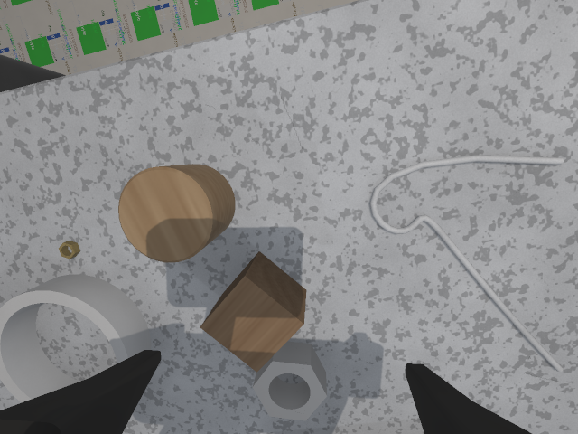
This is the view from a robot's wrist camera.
In camera coordinates, the cylinder @ (175, 210) has a depth of 13.7 cm.
Between the block @ (257, 312) and the nut @ (291, 394), the one lying at greater depth is the nut.
The scene depth at point (153, 347) is 20.3 cm.
Point (529, 380) sits 18.4 cm from the camera.
